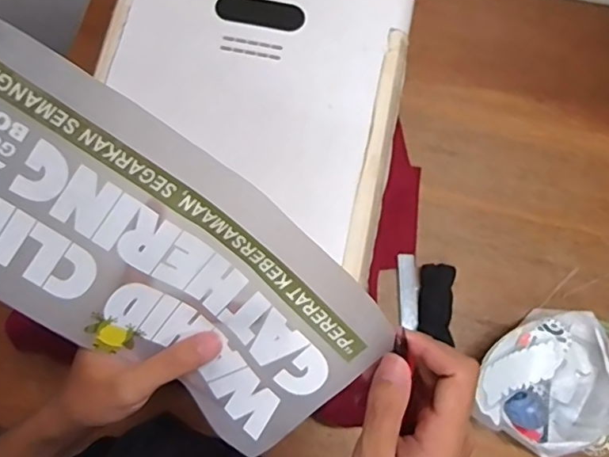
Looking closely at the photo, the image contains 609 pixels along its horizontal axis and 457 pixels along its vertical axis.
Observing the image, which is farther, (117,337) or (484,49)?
(484,49)

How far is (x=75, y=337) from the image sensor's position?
12.24 inches

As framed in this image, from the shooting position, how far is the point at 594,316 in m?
0.784

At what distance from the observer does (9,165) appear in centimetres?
27.2

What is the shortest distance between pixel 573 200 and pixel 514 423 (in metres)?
0.366

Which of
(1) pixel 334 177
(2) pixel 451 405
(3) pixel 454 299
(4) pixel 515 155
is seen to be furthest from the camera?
(4) pixel 515 155

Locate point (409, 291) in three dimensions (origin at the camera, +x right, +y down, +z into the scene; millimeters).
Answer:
(158, 97, 816)

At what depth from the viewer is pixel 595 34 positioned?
982 millimetres

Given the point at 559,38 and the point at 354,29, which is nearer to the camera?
the point at 354,29

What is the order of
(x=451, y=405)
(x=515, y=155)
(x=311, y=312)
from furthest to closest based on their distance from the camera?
1. (x=515, y=155)
2. (x=311, y=312)
3. (x=451, y=405)

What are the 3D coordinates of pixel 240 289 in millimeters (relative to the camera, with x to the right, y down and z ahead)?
(-39, 37, 316)

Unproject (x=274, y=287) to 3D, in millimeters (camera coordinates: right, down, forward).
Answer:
(-18, 34, 308)

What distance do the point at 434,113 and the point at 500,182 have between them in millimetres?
155

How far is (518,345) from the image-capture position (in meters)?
0.790

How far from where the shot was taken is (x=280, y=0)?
2.441 ft

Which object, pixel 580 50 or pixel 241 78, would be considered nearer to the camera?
pixel 241 78

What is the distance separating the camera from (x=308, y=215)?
660 mm

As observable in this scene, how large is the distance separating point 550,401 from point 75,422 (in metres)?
0.677

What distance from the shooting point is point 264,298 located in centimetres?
31.2

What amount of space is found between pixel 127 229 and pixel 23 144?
6.9cm

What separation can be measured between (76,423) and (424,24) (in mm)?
853

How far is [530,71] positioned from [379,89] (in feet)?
1.271

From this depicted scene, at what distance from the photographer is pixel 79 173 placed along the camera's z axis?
0.280 meters
